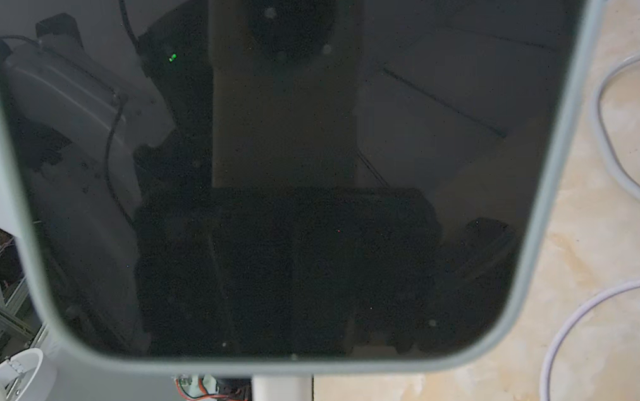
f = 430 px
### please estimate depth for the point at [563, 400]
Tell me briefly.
Close to 30 cm.

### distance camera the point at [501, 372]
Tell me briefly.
It's 34 cm away.

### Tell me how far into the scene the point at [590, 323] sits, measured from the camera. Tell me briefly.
33 cm from the camera.

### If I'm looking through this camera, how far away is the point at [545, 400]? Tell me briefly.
It's roughly 31 cm from the lens.

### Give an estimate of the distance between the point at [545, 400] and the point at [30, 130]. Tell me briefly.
Around 35 cm.

